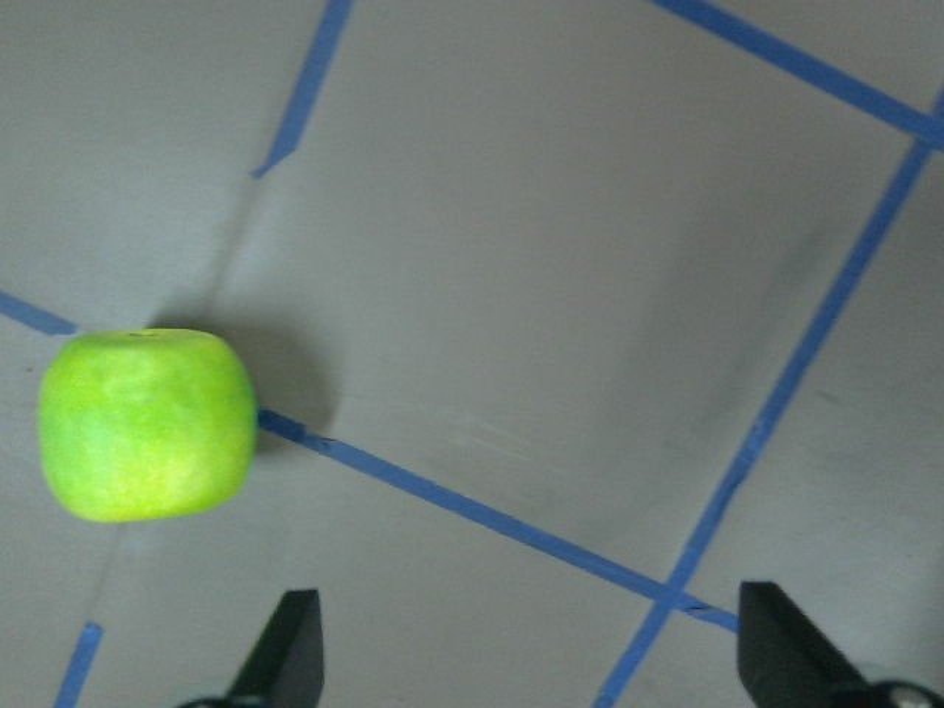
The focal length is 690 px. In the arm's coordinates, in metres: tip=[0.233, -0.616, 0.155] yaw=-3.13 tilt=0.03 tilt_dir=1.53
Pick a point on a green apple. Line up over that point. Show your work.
Green apple: at (145, 409)
Where the gripper would land: (502, 432)
Gap right in the picture ≈ -0.131 m
Gap up in the picture ≈ 0.028 m
Picture right, in the arm's axes = (cos(yaw), sin(yaw)) = (cos(-3.13), sin(-3.13)) = (-1.000, -0.012)
Picture up, in the arm's axes = (-sin(yaw), cos(yaw)) = (0.012, -1.000)
Move = gap right × picture right + gap up × picture up = -0.131 × (-1.000, -0.012) + 0.028 × (0.012, -1.000) = (0.131, -0.026) m
Goal = tip + move = (0.233, -0.616) + (0.131, -0.026) = (0.364, -0.642) m
Distance to move = √(0.131² + (-0.026)²) = 0.134 m
Already lined up (within 0.02 m)? 0.134 ≥ 0.02, so no
